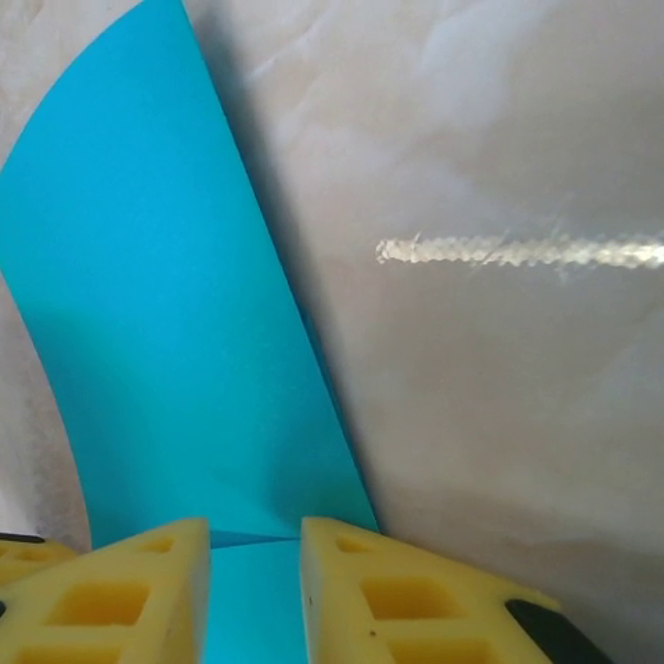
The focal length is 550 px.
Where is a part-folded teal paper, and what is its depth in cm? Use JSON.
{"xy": [123, 227], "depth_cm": 11.9}
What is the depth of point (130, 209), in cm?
11.6
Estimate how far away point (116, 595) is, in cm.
7.1
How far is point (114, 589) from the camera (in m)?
0.070
